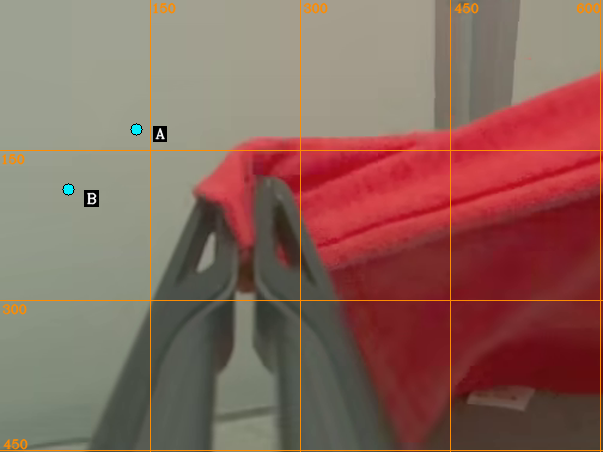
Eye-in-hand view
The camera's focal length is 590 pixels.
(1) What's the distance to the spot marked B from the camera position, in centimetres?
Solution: Its depth is about 45.0 centimeters.
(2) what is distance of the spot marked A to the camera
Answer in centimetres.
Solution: Roughly 43.7 centimeters from the viewpoint.
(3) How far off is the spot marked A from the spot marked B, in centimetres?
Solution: Somewhere around 7.6 centimeters.
